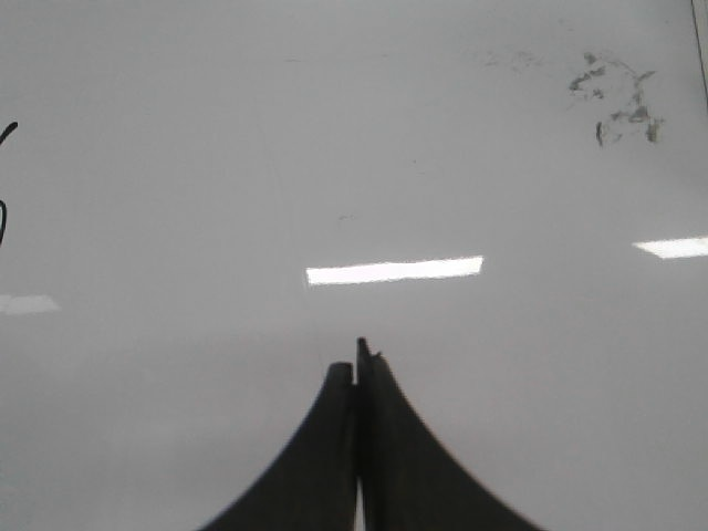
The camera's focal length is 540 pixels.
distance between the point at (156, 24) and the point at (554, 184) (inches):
10.2
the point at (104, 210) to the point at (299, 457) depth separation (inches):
9.7
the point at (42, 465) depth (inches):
12.2
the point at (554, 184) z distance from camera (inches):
12.8
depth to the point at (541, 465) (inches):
12.1
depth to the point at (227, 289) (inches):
12.6
